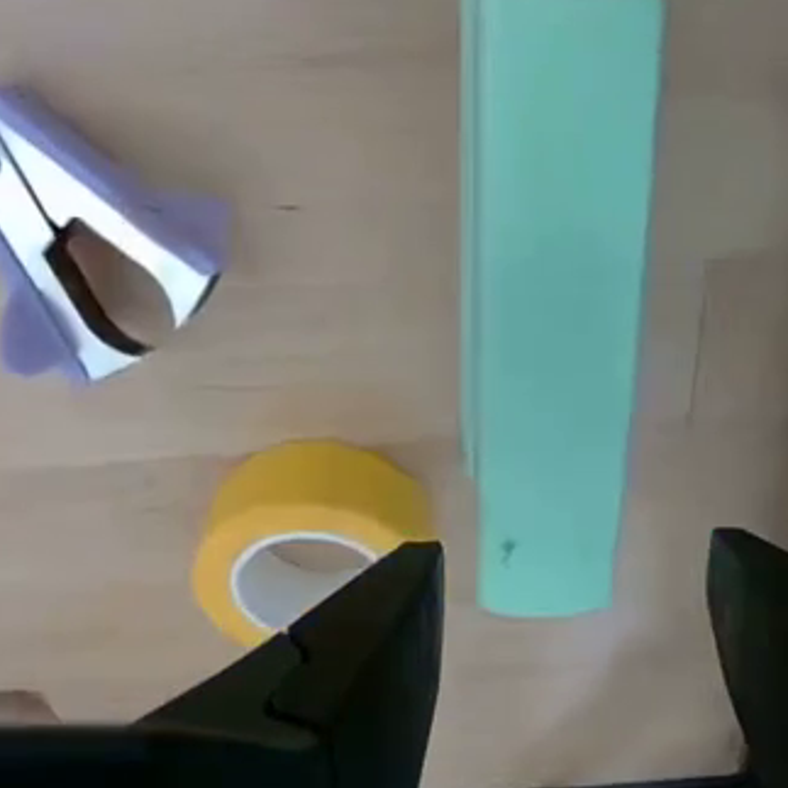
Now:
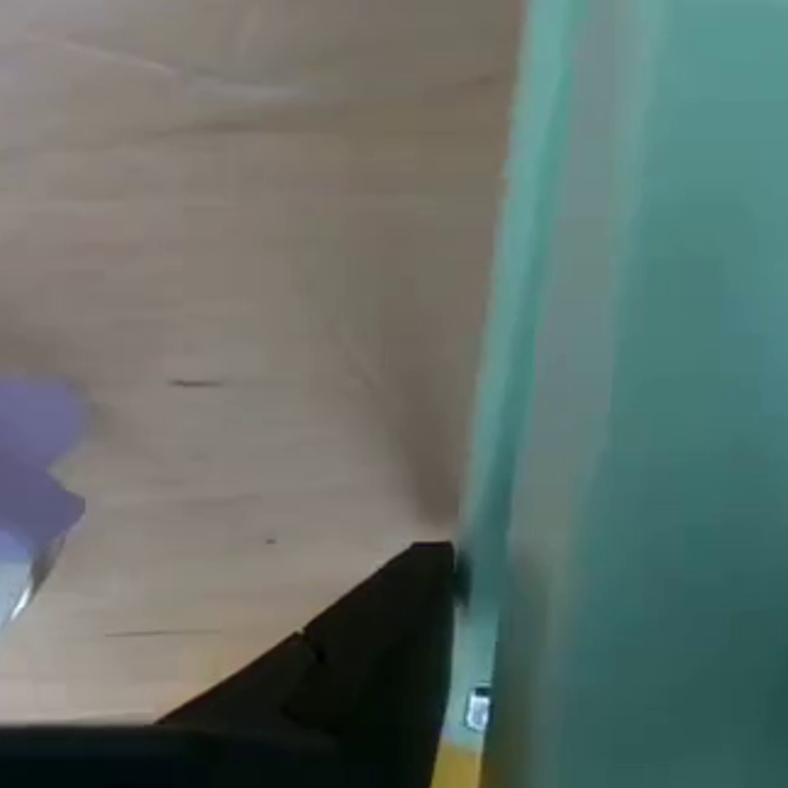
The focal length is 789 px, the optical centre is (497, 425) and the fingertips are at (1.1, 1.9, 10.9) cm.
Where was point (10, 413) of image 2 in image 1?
[197, 211]
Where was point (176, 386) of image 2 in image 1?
[282, 208]
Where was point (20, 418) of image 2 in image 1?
[202, 214]
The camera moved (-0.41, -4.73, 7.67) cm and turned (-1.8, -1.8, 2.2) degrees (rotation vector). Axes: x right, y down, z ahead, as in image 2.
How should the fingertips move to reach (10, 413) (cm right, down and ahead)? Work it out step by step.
Same point in image 1: (197, 211)
Lens distortion: small
Corrected for the turn = (197, 211) rotated by (1.8, 1.8, -2.2) degrees = (214, 198)
Shift in y = 198 - 413 = -215 px
Pixels from centre = 198 - 425 = -227 px
Depth = (focal length * move down - pixels from centre * move ahead) / shift = (789 * (-4.73) - (-227) * 7.67) / (-215) = (-3731.97 - (-1741.09)) / (-215) = -1990.88 / (-215) = 9.3 cm
Right of the camera = (x - centre x) * depth / focal length = (10 - 497) * 9.3 / 789 = -5.7 cm
Down from the camera = (y - centre y) * depth / focal length = (413 - 425) * 9.3 / 789 = -0.1 cm
Offset = (right, down, depth) - fingertips = (-5.7, -0.1, 9.3) - (1.1, 1.9, 10.9) = (-6.8, -2.0, -1.6) cm
If I closed now, would that point be between the fingertips? no
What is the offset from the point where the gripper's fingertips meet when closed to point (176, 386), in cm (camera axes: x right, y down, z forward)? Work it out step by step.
Same point in image 1: (282, 208)
Lens distortion: small
Corrected for the turn = (282, 208) rotated by (1.8, 1.8, -2.2) degrees = (298, 191)
Shift in y = 191 - 386 = -195 px
Pixels from centre = 191 - 425 = -234 px
Depth = (focal length * move down - pixels from centre * move ahead) / shift = (789 * (-4.73) - (-234) * 7.67) / (-195) = (-3731.97 - (-1794.78)) / (-195) = -1937.19 / (-195) = 9.9 cm
Right of the camera = (x - centre x) * depth / focal length = (176 - 497) * 9.9 / 789 = -4.0 cm
Down from the camera = (y - centre y) * depth / focal length = (386 - 425) * 9.9 / 789 = -0.5 cm
Offset = (right, down, depth) - fingertips = (-4.0, -0.5, 9.9) - (1.1, 1.9, 10.9) = (-5.1, -2.4, -1.0) cm
If I closed now, would that point be between the fingertips? no
